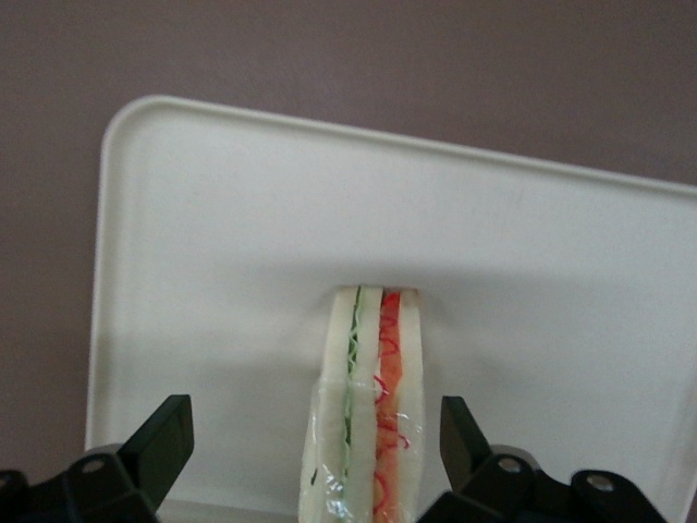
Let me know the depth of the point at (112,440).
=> 26.5 cm.
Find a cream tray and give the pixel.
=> (218,218)
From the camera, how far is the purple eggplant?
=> Purple eggplant not visible.
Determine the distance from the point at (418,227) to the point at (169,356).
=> 16.9 cm.
